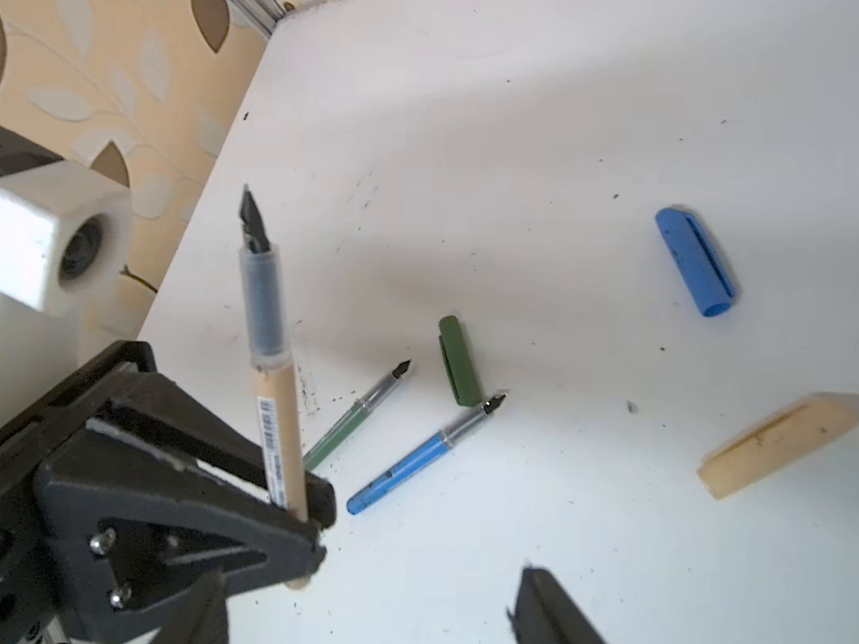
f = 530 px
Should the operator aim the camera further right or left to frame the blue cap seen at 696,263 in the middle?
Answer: right
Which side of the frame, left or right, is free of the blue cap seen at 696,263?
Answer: left
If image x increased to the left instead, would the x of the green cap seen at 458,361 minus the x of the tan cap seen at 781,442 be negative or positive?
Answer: positive
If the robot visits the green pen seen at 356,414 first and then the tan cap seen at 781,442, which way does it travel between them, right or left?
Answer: right
